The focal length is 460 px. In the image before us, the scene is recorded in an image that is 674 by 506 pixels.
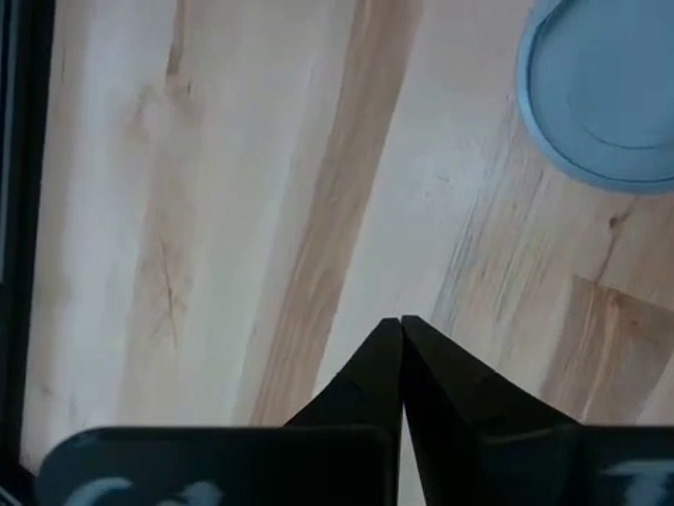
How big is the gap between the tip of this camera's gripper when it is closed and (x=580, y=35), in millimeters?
94

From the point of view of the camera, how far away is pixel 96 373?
31.4cm

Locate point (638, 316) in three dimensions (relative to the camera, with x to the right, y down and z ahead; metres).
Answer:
(0.113, 0.024, 0.165)

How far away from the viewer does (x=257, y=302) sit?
243 millimetres

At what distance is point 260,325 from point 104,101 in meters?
0.163

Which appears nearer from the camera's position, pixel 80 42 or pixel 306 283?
pixel 306 283

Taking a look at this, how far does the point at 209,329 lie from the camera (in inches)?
10.29

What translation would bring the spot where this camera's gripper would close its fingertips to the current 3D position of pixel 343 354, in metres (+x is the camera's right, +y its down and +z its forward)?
(-0.011, 0.030, 0.115)

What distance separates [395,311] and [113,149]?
0.195 meters

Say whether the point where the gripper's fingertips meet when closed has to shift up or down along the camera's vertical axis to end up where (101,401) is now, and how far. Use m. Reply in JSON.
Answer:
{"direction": "down", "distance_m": 0.082}

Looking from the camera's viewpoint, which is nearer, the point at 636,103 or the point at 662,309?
the point at 636,103

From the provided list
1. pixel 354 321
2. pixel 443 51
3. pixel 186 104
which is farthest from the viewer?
pixel 186 104

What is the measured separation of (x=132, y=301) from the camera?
0.287 meters

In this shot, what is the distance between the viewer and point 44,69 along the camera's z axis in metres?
0.289

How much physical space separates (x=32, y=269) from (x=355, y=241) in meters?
0.254

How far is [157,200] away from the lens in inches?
10.44

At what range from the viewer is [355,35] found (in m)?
0.199

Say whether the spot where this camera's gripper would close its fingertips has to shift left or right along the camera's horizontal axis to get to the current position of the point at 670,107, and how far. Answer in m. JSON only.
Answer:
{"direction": "right", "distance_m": 0.071}

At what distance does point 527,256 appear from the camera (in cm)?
18.0

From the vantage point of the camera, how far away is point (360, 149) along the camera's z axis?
0.205m

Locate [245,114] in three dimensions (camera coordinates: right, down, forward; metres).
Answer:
(-0.046, -0.069, 0.230)

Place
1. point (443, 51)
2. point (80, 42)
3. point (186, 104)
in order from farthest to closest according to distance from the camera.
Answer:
point (80, 42) > point (186, 104) > point (443, 51)

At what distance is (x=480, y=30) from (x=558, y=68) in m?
0.066

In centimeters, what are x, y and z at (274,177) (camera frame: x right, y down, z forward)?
(-3.1, -3.7, 22.8)

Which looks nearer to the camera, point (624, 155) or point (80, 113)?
point (624, 155)

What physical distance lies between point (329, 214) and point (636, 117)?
0.131 m

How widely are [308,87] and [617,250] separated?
148mm
